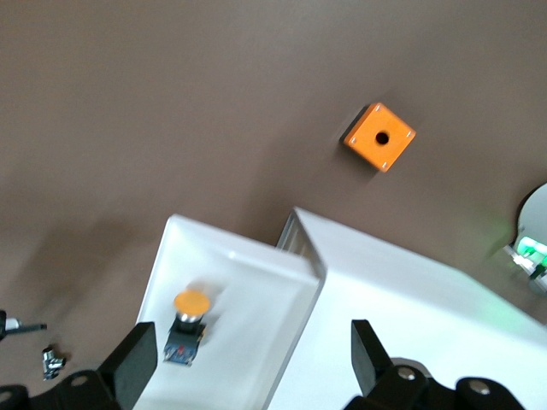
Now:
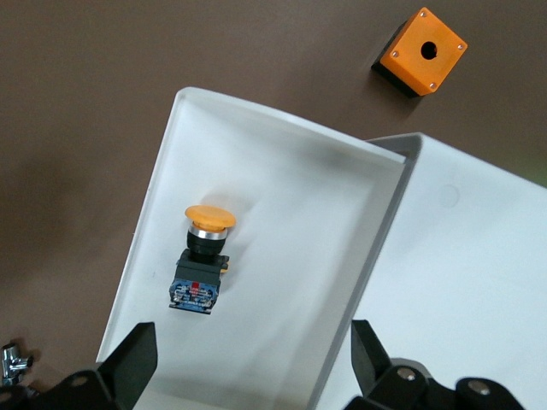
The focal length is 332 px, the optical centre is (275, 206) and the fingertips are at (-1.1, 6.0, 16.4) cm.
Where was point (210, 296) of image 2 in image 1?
[191, 355]
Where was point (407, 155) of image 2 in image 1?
[320, 278]
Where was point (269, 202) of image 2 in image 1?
[234, 288]
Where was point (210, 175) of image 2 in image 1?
[192, 270]
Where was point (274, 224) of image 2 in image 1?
[238, 302]
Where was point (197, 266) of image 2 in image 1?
[182, 336]
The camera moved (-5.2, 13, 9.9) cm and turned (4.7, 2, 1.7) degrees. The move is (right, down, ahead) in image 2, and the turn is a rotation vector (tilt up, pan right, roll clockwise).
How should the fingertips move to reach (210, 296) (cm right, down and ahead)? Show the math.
In image 1: (191, 355)
Lens distortion: small
With the camera's turn undone = (191, 355) rotated by (-4.7, -2, -1.7) degrees = (180, 393)
Parallax in y = 393 - 296 = 97 px
Pixels from centre = 393 - 206 = 187 px
Depth = (focal length * move down - pixels from centre * move ahead) / parallax = (332 * 13 - 187 * 9.9) / 97 = (4316 - 1851.3) / 97 = 2464.7 / 97 = 25.4 cm
Right of the camera = (x - centre x) * depth / focal length = (210 - 275) * 25.4 / 332 = -5.0 cm
Down from the camera = (y - centre y) * depth / focal length = (296 - 206) * 25.4 / 332 = 6.9 cm
Offset = (right, down, depth) - fingertips = (-5.0, 6.9, 25.4) - (-1.1, 6.0, 16.4) = (-3.9, 0.9, 9.0) cm
Would closing now pinch that exact spot? no
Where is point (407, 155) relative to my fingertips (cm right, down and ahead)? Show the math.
In image 1: (320, 278)
Lens distortion: small
With the camera's turn undone = (320, 278) rotated by (-4.7, -2, -1.7) degrees = (312, 305)
Parallax in y = 305 - 155 = 150 px
Pixels from centre = 305 - 206 = 99 px
Depth = (focal length * move down - pixels from centre * move ahead) / parallax = (332 * 13 - 99 * 9.9) / 150 = (4316 - 980.1) / 150 = 3335.9 / 150 = 22.2 cm
Right of the camera = (x - centre x) * depth / focal length = (407 - 275) * 22.2 / 332 = 8.8 cm
Down from the camera = (y - centre y) * depth / focal length = (155 - 206) * 22.2 / 332 = -3.4 cm
Offset = (right, down, depth) - fingertips = (8.8, -3.4, 22.2) - (-1.1, 6.0, 16.4) = (9.9, -9.4, 5.8) cm
Would closing now pinch that exact spot? no
